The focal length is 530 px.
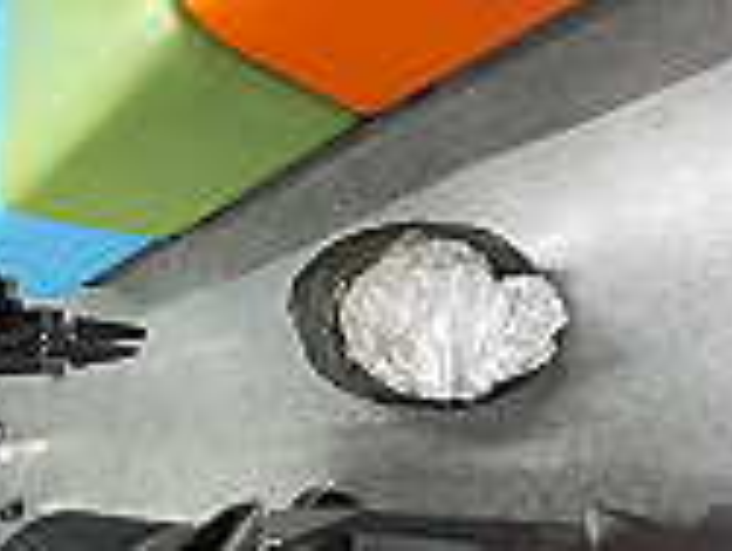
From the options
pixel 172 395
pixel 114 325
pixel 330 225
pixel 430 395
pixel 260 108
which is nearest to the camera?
pixel 114 325

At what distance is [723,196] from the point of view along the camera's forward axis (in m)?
0.638

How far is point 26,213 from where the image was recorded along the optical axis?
0.960 metres

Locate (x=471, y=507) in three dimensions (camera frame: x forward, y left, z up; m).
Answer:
(0.780, -0.155, -0.341)

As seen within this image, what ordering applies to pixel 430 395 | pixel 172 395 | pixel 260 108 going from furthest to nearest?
pixel 172 395 → pixel 260 108 → pixel 430 395

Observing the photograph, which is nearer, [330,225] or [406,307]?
[406,307]

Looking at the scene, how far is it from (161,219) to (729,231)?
97.3 centimetres

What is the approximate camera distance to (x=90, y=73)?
71.4cm

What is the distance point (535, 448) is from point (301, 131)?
59.2 centimetres

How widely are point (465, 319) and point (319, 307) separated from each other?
18.4cm

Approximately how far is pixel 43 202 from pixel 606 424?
3.197 ft

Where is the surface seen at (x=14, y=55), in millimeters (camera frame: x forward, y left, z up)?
(944, 636, 399)

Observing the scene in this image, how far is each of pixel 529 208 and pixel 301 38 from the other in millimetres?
395

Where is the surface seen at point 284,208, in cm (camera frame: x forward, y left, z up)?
(111.4, 17.3, 14.3)

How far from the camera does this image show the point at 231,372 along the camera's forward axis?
116.1cm

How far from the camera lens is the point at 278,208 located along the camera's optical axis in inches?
44.41

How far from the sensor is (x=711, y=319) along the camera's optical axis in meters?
0.629

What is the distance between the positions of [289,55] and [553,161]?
0.395 meters

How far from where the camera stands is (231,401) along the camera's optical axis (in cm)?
114.9

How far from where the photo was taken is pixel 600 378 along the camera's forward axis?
694 millimetres

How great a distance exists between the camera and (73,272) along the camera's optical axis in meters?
1.331

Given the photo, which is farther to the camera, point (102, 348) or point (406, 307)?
point (406, 307)

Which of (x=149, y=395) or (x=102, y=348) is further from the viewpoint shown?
(x=149, y=395)
